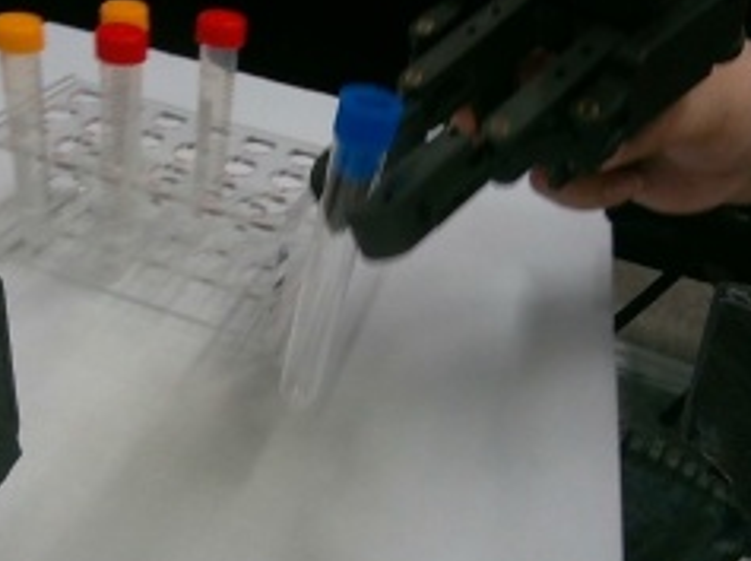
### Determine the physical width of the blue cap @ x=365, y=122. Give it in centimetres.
~1.6 centimetres.

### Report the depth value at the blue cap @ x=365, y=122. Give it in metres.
~0.172 metres.

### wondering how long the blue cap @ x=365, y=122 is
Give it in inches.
~0.9 inches.

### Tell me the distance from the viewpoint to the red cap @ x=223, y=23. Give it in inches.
~12.0 inches.

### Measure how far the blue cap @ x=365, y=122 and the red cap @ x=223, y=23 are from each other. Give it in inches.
~6.2 inches.

